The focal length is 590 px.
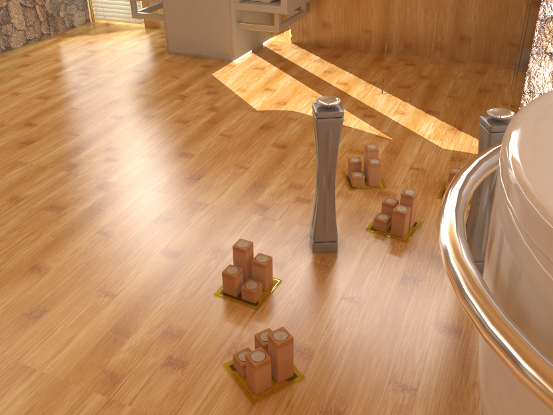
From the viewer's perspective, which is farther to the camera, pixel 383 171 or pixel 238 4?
pixel 238 4

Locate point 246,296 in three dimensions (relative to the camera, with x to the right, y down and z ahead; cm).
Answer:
(-8, 24, 161)

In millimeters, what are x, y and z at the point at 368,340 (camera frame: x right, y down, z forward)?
(230, 331, 1487)

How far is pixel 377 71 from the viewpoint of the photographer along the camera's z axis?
3279 mm

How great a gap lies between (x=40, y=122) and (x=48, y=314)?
1.41 meters

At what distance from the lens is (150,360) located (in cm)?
143

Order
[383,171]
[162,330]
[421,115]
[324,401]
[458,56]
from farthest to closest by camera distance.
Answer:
[458,56] > [421,115] > [383,171] > [162,330] > [324,401]

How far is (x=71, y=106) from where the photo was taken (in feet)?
9.48

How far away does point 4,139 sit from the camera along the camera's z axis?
255 cm

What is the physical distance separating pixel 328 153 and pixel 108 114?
152cm

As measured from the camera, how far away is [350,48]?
144 inches

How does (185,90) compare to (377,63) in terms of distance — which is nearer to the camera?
(185,90)

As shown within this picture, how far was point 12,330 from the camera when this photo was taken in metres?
1.53

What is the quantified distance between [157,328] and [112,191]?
0.78 metres

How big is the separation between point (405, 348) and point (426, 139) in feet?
4.14

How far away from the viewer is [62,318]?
5.13ft

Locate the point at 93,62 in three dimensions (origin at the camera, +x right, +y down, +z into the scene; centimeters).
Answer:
(-110, -87, 349)

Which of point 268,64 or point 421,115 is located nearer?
point 421,115

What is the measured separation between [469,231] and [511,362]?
3.44 ft

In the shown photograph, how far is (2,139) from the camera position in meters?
2.56

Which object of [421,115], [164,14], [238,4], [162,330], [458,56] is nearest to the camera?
[162,330]

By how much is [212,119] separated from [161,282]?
1.20 metres

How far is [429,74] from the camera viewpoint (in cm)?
297
